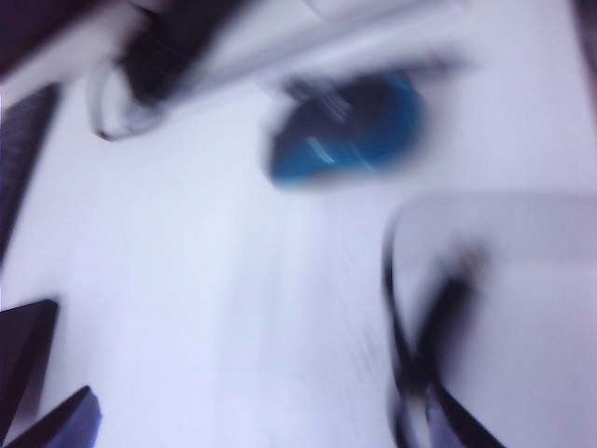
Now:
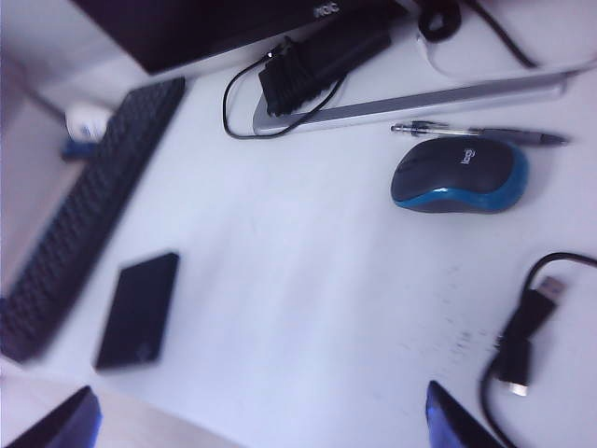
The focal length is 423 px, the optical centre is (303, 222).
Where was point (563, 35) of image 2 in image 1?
out of view
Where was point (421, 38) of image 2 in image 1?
out of view
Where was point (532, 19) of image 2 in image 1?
out of view
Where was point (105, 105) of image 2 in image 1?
out of view
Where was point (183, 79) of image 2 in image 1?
[50, 83]
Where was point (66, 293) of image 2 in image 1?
out of view
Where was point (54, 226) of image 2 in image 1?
out of view
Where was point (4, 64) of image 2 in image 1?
out of view
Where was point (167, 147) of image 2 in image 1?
[42, 164]
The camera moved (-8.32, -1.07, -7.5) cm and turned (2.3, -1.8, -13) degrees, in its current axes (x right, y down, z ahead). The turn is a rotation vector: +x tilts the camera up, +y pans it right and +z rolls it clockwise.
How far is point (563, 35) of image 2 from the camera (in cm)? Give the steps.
Match in image 1: out of view, so can't triangulate
Depth by eye ≈ 33.9 cm
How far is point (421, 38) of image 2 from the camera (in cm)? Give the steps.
Match in image 1: out of view, so can't triangulate
Depth by eye ≈ 42.2 cm
